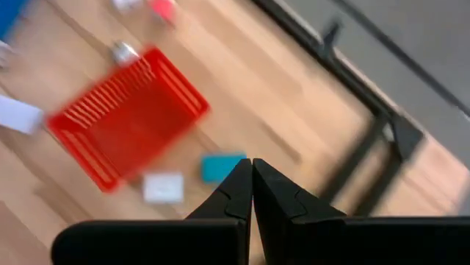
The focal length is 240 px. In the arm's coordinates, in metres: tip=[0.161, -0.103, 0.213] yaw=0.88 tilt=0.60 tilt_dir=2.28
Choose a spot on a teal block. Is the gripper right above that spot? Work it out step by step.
Teal block: pixel (219, 163)
Spot straight below the gripper: (222, 180)
Error right in the picture: about -0.006 m
Error up in the picture: about 0.023 m
Picture right, in the arm's axes = (cos(yaw), sin(yaw)) = (cos(0.88), sin(0.88)) = (0.637, 0.771)
Picture up, in the arm's axes = (-sin(yaw), cos(yaw)) = (-0.771, 0.637)
Move = error right * picture right + error up * picture up = -0.006 * (0.637, 0.771) + 0.023 * (-0.771, 0.637) = (-0.022, 0.010) m
Target = tip + move = (0.161, -0.103) + (-0.022, 0.010) = (0.139, -0.093) m
Length of the move = sqrt((-0.022)^2 + 0.010^2) = 0.024 m
Lined up (within 0.02 m)? 0.024 >= 0.02, so no
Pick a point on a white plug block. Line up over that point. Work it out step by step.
White plug block: pixel (20, 115)
Spot straight below the gripper: (222, 180)
Error right in the picture: about -0.260 m
Error up in the picture: about 0.079 m
Picture right, in the arm's axes = (cos(yaw), sin(yaw)) = (cos(0.88), sin(0.88)) = (0.637, 0.771)
Picture up, in the arm's axes = (-sin(yaw), cos(yaw)) = (-0.771, 0.637)
Move = error right * picture right + error up * picture up = -0.260 * (0.637, 0.771) + 0.079 * (-0.771, 0.637) = (-0.227, -0.150) m
Target = tip + move = (0.161, -0.103) + (-0.227, -0.150) = (-0.066, -0.253) m
Length of the move = sqrt((-0.227)^2 + (-0.150)^2) = 0.272 m
Lined up before the move (within 0.02 m)? 0.272 >= 0.02, so no
